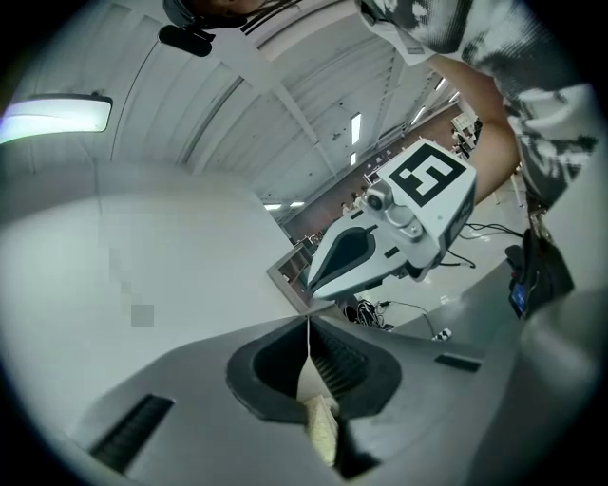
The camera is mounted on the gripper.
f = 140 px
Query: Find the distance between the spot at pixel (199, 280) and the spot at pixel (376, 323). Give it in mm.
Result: Roughly 1786 millimeters
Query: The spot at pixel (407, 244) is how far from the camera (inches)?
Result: Roughly 4.3 inches
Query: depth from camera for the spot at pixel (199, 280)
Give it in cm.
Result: Roughly 89.8 centimeters
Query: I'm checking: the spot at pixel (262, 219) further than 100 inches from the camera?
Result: Nope
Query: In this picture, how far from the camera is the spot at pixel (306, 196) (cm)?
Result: Roughly 508.4 centimeters
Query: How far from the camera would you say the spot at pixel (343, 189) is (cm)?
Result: Roughly 505.3 centimeters
